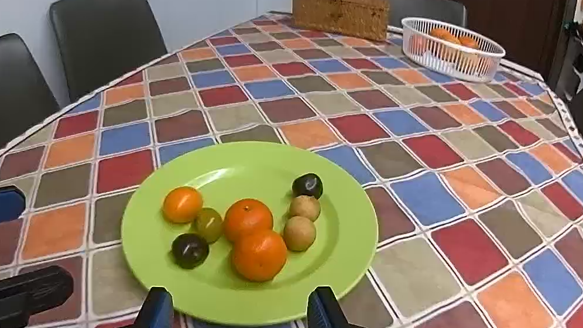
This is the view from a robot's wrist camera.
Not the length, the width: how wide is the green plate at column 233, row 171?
8.4 inches.
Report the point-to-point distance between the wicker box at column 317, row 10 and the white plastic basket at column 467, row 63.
15.8 inches.
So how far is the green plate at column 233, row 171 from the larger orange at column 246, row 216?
3.8 inches.
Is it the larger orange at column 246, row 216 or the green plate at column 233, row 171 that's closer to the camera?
The larger orange.
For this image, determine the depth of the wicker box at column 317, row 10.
32.3 inches.
